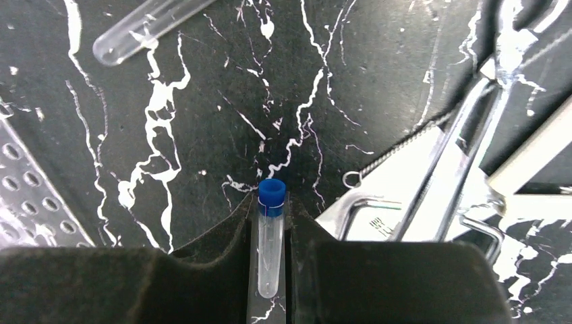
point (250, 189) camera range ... 16 cm
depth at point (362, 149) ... 14 cm
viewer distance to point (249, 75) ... 13 cm
